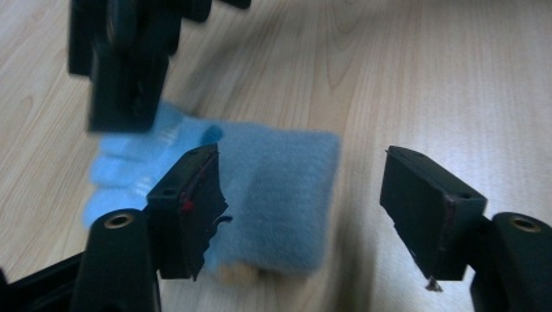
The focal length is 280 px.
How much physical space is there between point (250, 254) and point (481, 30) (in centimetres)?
18.5

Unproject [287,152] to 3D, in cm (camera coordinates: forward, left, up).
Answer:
(13.1, -0.5, 0.2)

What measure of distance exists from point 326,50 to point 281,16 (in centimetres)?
4.9

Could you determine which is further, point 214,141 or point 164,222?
point 214,141

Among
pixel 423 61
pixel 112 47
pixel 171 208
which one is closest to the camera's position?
pixel 171 208

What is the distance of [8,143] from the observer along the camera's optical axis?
0.193m

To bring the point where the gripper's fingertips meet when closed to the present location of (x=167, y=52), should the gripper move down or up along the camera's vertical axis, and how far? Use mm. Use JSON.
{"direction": "up", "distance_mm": 47}

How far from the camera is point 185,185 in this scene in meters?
0.073

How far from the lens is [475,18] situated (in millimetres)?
174

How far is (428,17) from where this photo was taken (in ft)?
0.593

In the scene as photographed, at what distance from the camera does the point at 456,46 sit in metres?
0.167

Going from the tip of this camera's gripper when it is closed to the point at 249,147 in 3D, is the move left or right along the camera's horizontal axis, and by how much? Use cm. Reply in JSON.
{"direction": "left", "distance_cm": 2.2}

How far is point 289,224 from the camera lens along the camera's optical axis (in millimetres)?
116

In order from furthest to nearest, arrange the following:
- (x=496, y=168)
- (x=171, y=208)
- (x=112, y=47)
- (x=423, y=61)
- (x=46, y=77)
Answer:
(x=46, y=77)
(x=423, y=61)
(x=496, y=168)
(x=112, y=47)
(x=171, y=208)

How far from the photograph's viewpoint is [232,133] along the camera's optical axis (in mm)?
139

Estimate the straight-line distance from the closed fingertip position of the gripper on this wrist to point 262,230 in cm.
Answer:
2.8

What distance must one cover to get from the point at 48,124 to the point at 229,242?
0.557 feet

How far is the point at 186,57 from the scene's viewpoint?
0.662ft

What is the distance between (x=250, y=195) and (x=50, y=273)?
0.231ft

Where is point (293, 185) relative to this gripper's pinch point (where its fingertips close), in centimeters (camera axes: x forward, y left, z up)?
(0.8, 0.2, -0.5)

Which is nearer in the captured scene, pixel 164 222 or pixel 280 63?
pixel 164 222

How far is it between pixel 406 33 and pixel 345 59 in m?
0.043

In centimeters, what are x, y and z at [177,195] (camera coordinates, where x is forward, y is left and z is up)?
(6.8, 2.4, -1.0)

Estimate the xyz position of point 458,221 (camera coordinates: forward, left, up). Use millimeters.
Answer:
(67, -44, -16)

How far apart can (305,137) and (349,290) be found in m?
0.070

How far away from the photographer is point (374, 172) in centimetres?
14.1

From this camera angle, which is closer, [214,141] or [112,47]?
[112,47]
